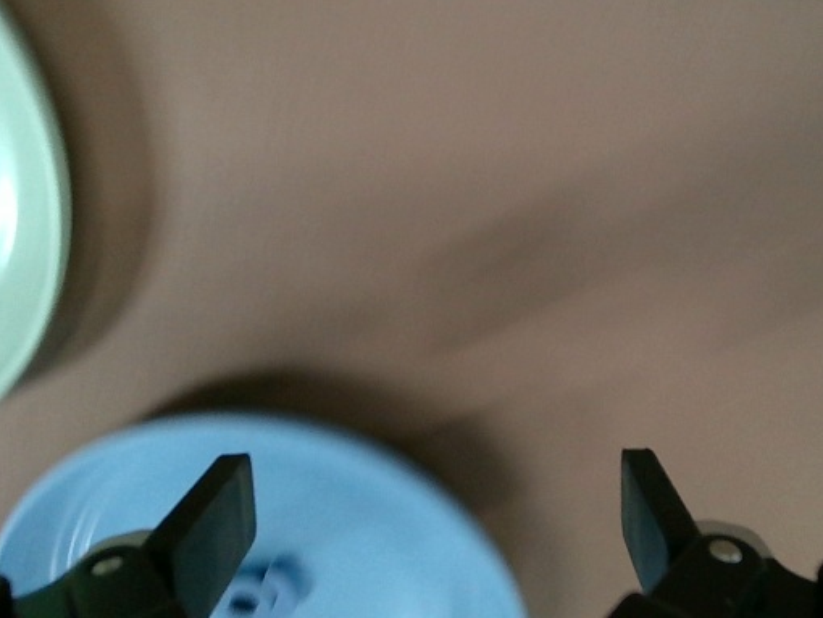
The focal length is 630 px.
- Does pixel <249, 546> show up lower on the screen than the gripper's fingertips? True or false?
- true
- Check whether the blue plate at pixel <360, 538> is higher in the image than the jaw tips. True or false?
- false
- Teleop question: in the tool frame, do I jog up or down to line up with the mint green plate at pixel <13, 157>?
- up
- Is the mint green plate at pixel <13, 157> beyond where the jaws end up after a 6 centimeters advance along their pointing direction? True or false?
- false
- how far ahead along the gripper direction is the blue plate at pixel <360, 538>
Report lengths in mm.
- 67 millimeters
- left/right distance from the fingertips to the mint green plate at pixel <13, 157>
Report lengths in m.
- left 0.139 meters
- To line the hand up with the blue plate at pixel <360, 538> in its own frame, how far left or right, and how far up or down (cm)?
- left 3.5 centimeters, then down 6.5 centimeters
